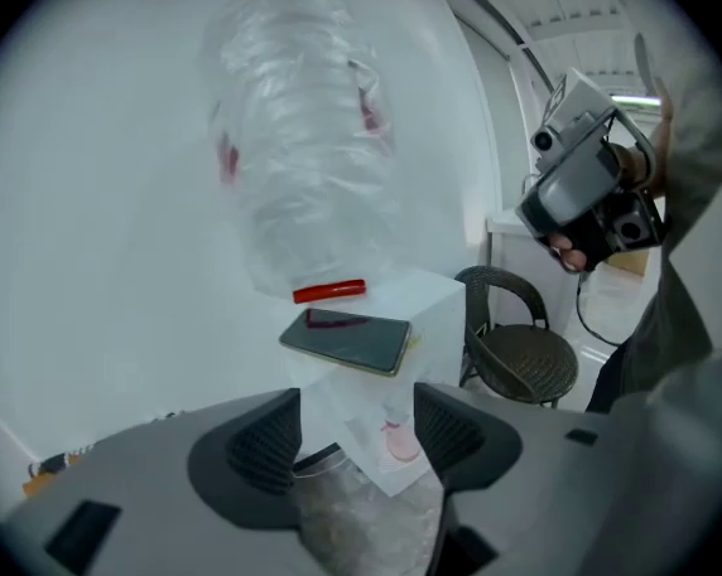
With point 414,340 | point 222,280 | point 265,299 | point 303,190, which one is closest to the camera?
point 303,190

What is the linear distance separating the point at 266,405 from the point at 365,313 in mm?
206

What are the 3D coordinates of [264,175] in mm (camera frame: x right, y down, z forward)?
(-96, -113, 163)

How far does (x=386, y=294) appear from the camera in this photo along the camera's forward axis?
293mm

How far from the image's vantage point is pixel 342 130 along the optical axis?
6.66 inches

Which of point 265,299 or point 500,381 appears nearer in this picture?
point 265,299

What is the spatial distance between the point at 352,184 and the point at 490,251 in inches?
40.28

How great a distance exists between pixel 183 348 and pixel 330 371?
342 mm

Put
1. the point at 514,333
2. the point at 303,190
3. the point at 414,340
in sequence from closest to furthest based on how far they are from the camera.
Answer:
the point at 303,190
the point at 414,340
the point at 514,333

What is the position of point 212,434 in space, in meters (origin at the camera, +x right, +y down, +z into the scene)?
(-0.043, 0.042, 0.038)

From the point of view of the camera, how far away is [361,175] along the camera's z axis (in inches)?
7.80

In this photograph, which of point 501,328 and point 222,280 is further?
point 501,328

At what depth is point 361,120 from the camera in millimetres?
176

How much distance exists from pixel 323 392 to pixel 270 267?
0.541 ft

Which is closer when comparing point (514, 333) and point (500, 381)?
point (500, 381)

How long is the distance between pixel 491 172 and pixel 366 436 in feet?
4.051

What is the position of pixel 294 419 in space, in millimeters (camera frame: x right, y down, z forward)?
(-31, 62, 76)

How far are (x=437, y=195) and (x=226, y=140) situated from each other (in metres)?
0.682

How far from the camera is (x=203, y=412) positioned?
4.7 cm

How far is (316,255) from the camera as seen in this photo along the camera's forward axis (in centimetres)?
21.0

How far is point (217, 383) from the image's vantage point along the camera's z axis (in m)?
0.351

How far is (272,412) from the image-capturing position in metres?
0.060

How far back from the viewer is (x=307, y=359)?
0.214 metres
